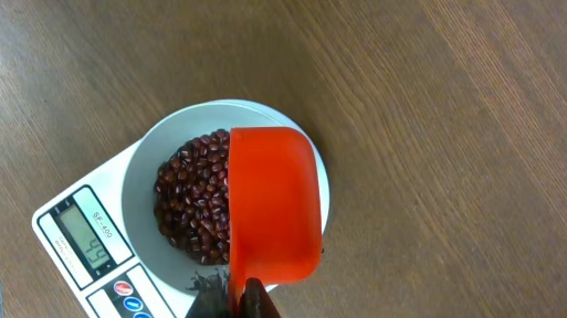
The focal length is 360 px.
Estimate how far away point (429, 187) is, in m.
0.303
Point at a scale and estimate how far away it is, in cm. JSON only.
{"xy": [135, 307], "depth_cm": 28.2}
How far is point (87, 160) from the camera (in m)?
0.304
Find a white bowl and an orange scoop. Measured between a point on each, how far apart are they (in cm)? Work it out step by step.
White bowl: pixel (226, 114), depth ≈ 23.3 cm
Orange scoop: pixel (272, 176), depth ≈ 9.9 cm
Gap across the image ≈ 4.0 cm
Depth gap = 23.3 - 9.9 = 13.4 cm
Straight-line distance = √(gap across the image² + depth gap²) = √(4.0² + 13.4²) = 14.0 cm
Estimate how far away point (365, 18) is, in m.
0.307
